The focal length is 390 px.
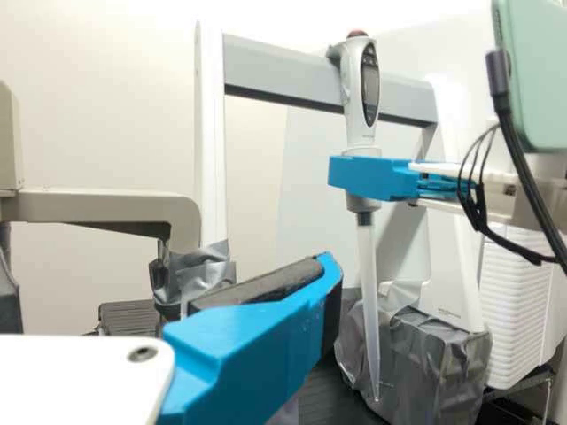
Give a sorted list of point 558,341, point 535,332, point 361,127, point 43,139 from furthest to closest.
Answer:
point 43,139, point 558,341, point 535,332, point 361,127

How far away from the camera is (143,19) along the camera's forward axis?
862 mm

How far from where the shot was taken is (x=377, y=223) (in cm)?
53.8

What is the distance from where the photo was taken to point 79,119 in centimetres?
82.6

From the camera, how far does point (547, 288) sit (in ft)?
1.618

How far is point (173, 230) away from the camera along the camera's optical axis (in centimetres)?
28.3

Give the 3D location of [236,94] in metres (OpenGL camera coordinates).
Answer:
(-0.042, 0.108, -0.351)

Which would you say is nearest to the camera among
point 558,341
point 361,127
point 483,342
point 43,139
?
point 361,127

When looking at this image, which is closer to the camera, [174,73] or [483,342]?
[483,342]

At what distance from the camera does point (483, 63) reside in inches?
17.51

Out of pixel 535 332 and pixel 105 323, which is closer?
pixel 535 332

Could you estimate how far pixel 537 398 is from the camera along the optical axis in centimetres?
61.8

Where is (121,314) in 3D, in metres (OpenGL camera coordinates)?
(-0.284, -0.180, -0.685)

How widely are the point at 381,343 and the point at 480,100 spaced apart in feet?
0.979

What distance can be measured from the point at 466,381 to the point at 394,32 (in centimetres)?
44.0

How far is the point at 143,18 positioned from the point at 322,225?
2.089 ft

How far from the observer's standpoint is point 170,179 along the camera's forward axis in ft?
2.996

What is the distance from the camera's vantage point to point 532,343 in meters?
0.472

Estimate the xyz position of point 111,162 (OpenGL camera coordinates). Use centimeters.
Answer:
(-37.9, 11.1, -85.8)

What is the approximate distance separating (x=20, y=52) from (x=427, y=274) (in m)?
0.855

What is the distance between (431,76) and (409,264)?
23.7cm

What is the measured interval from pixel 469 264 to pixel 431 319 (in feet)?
0.241

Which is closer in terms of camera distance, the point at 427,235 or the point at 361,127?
the point at 361,127
